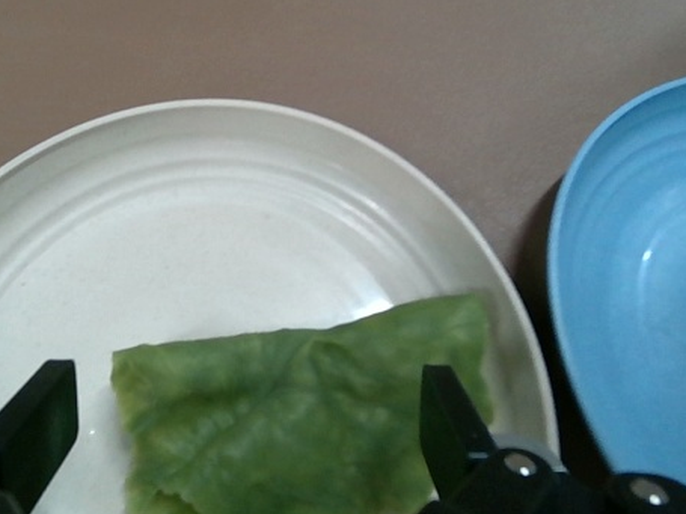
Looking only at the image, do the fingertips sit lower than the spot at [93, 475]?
No.
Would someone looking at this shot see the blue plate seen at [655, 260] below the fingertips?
No.
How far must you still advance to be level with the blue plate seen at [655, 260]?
Estimated 4.3 centimeters.
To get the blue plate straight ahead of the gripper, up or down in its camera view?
I'd say up.
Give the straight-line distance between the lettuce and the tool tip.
The lettuce is 1.5 centimeters away.
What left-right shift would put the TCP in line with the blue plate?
14.0 centimeters to the right, more or less.
